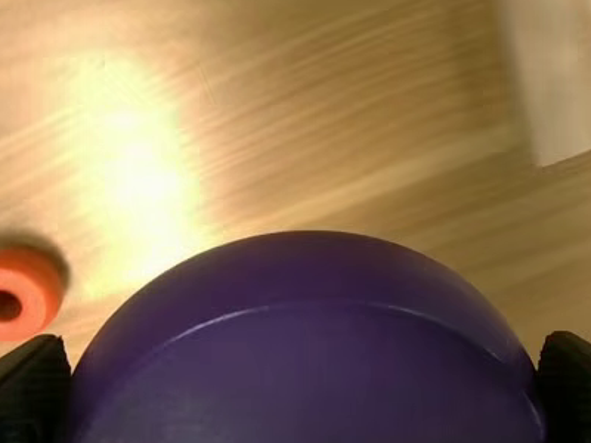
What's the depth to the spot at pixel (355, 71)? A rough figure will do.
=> 0.24 m.
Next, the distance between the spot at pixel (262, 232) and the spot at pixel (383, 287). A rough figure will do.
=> 0.19 m.
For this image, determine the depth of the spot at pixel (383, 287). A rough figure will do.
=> 0.08 m.
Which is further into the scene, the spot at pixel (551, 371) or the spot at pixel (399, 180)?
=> The spot at pixel (399, 180).
